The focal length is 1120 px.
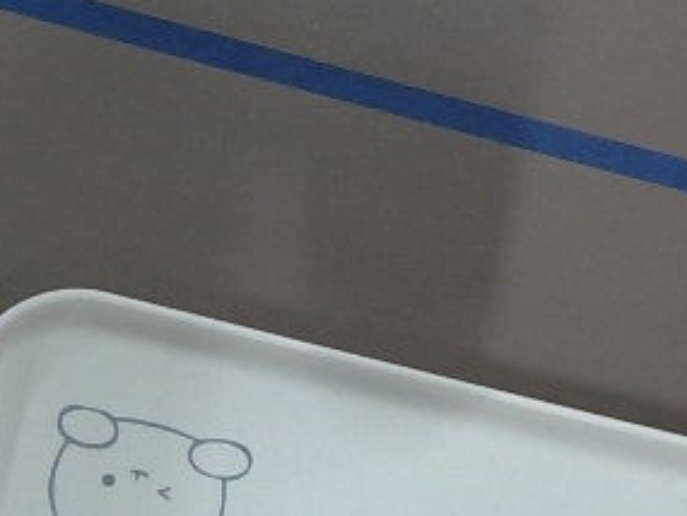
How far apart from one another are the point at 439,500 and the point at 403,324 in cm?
5.5

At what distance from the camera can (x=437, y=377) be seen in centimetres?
34.3

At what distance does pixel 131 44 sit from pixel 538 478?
0.184m

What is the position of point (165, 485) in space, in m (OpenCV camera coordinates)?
(-0.054, 0.069, 0.338)

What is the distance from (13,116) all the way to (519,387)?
17.8 centimetres

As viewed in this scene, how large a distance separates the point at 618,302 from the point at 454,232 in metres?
0.057

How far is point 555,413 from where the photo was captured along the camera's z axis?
0.346 meters

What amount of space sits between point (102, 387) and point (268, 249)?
0.066m

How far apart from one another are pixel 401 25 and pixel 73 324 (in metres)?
0.137

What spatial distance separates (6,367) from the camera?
13.01 inches

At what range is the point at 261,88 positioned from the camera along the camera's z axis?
0.345 meters

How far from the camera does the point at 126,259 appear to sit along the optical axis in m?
0.341

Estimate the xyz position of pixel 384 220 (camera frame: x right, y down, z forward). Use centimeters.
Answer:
(1.3, -1.2, 34.9)

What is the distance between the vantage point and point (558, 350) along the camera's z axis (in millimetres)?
355

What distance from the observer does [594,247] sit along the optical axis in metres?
0.356

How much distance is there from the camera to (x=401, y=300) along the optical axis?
35.0 cm

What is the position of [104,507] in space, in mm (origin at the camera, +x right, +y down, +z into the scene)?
(-72, 76, 335)

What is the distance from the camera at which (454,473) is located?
347 mm
